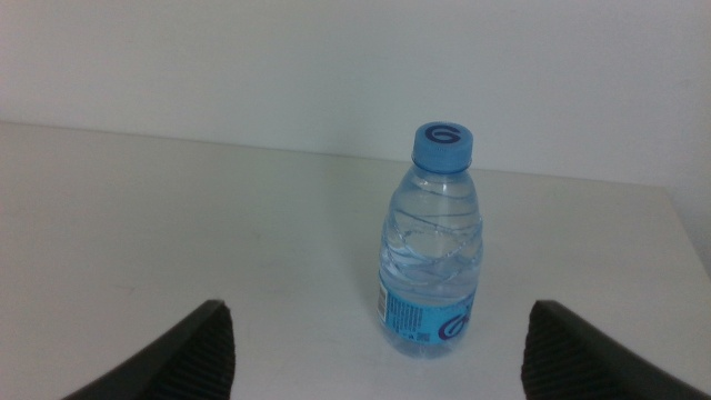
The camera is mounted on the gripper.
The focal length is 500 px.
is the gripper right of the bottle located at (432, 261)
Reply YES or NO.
NO
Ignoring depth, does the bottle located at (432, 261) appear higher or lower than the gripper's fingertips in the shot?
higher
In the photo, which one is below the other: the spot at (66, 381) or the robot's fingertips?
the spot at (66, 381)
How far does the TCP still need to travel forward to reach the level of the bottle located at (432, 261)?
0.157 metres
